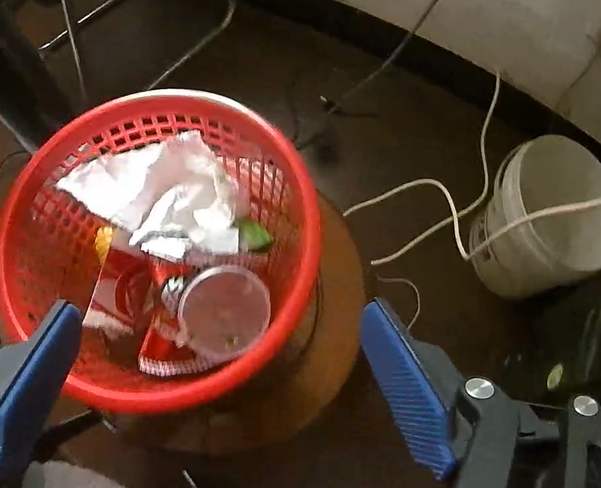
Operator: Estimate how far from the lens the spot at [422, 145] is. No need to be exact.
Robot: About 36 inches.
Operator: How far does the camera sit from the spot at [120, 295]? No need to be exact.
Robot: Around 11 inches.
Operator: Estimate how far from the lens the spot at [362, 431] is. No need to be exact.
Robot: Around 28 inches.
Operator: Give me the depth of the spot at [103, 66]. No need to be exact.
Robot: It's about 38 inches away.
Operator: Pick the nearer of the spot at [263, 435] and the spot at [536, 235].
Robot: The nearer one is the spot at [263, 435].
